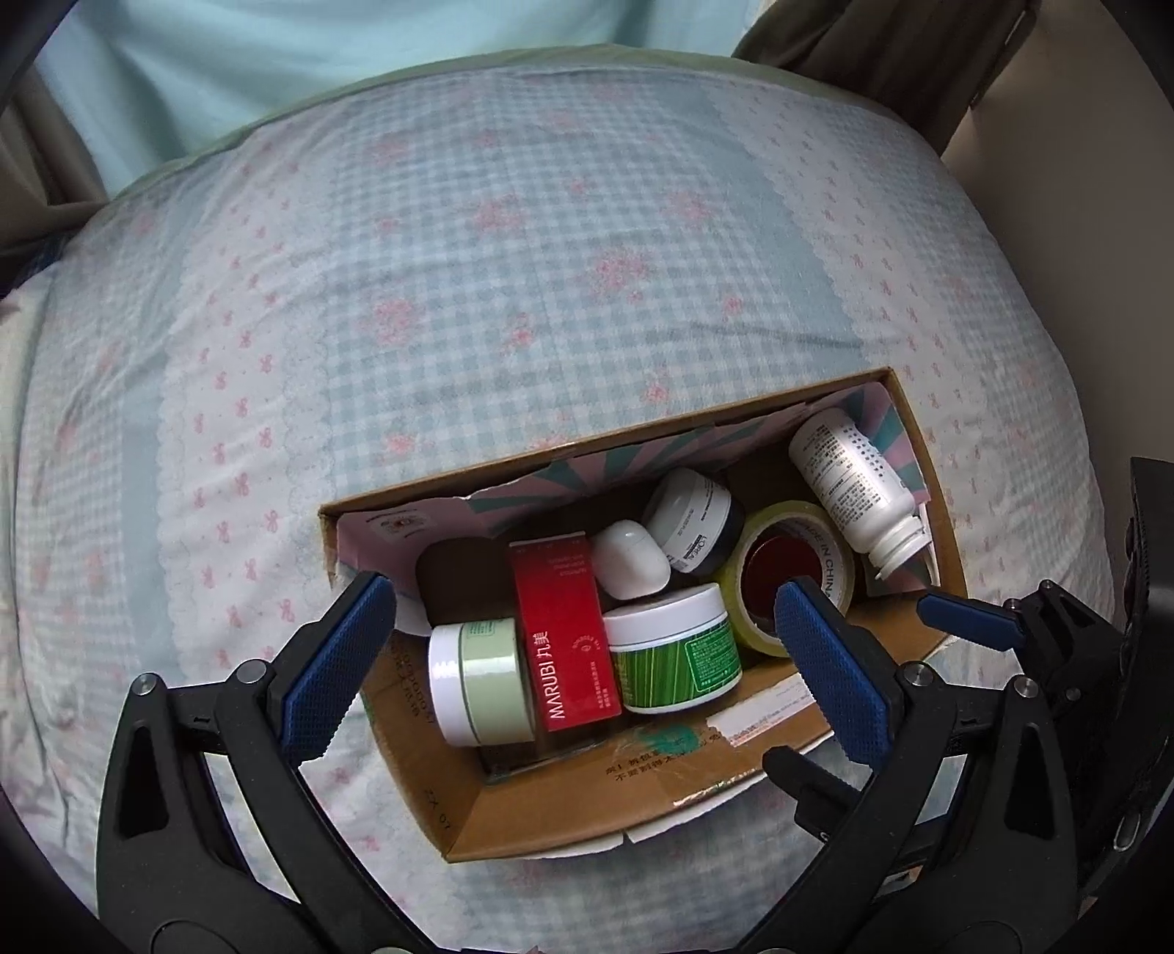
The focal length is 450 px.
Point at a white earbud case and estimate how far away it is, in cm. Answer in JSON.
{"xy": [630, 558], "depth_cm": 22.7}
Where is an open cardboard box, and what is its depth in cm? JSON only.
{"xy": [601, 808], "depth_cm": 15.8}
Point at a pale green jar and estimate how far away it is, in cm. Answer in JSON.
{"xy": [481, 679], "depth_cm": 18.1}
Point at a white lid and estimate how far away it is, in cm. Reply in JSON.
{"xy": [667, 614], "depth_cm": 20.7}
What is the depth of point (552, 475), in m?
0.205
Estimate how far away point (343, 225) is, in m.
0.312
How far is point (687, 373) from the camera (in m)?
0.307
